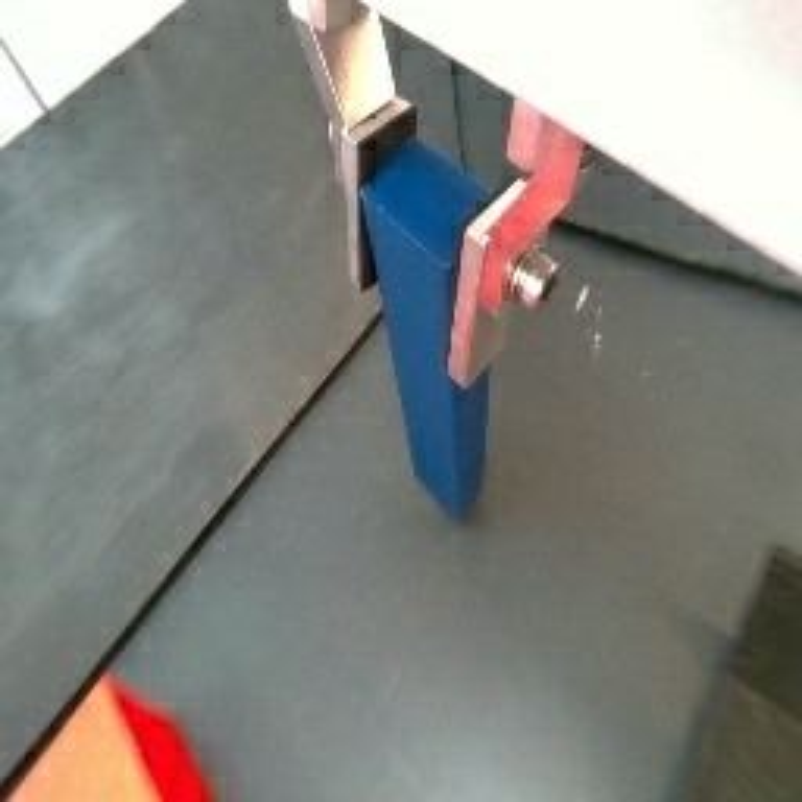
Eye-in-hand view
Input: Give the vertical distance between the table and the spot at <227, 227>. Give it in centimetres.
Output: approx. 8.2 cm
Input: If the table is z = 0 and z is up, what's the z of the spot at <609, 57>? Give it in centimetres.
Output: approx. 18.8 cm
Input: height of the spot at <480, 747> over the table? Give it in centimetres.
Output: approx. 0.0 cm
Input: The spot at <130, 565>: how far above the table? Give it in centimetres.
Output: approx. 2.2 cm
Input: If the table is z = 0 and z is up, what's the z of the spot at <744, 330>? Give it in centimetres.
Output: approx. 0.0 cm
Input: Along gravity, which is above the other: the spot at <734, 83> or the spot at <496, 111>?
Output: the spot at <734, 83>
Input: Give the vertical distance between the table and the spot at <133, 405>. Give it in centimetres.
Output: approx. 6.1 cm
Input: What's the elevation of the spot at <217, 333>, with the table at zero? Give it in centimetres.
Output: approx. 5.5 cm
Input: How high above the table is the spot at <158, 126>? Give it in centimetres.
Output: approx. 13.0 cm
